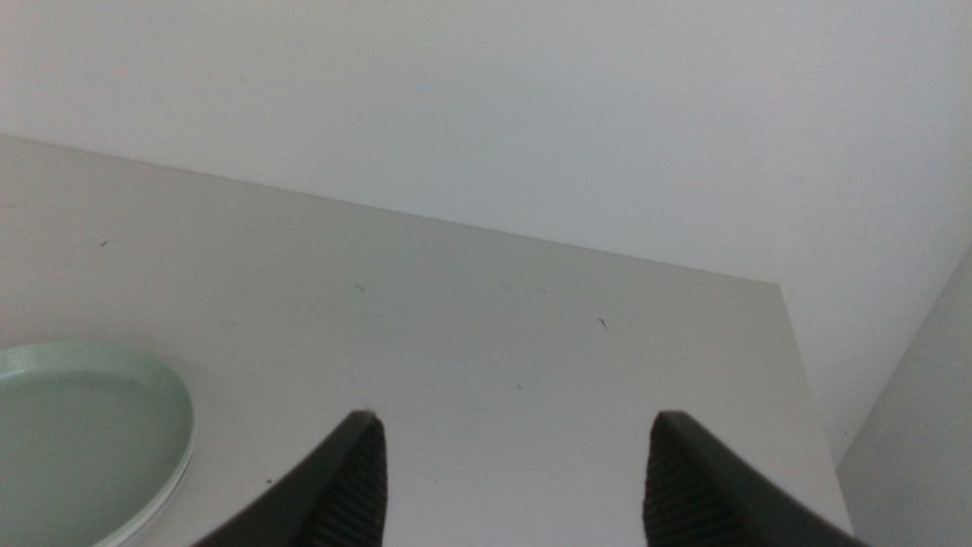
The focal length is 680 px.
Sideways distance, fingertips to the mint green bowl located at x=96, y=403? Give it in centimetres. Roughly is fine. Return JSON. Count left as positive. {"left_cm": 26}
If the hand keeps moving straight where it points, how far until the fingertips are level with the mint green bowl? Give it in centimetres. Roughly is fine. Return JSON. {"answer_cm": 29}
